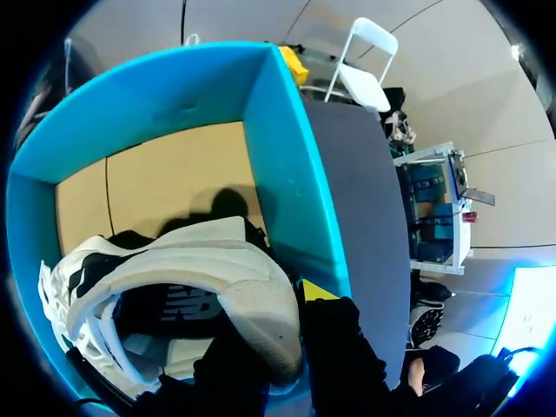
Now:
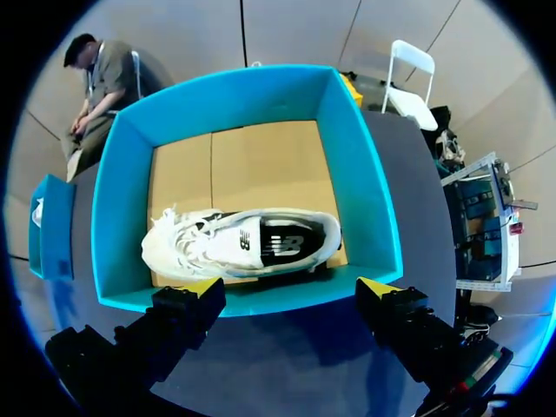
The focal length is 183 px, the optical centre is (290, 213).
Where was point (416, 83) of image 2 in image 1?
[371, 61]
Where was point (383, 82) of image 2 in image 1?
[333, 58]
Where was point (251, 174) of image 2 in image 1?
[156, 214]
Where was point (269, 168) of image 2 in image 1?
[178, 202]
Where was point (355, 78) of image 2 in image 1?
[303, 51]
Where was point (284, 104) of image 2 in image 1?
[194, 103]
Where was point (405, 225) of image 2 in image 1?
[357, 250]
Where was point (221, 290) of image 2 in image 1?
on the gripper
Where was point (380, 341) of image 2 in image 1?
on the gripper
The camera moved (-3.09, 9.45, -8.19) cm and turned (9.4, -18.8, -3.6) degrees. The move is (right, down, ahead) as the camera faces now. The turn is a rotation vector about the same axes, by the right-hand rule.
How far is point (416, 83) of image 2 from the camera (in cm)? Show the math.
Match in image 1: (371, 61)
Lens distortion: too large to triangulate
Depth by eye ≈ 124.3 cm
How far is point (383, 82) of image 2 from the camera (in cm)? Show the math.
Match in image 1: (333, 58)
Lens distortion: too large to triangulate
Depth by eye ≈ 144.2 cm
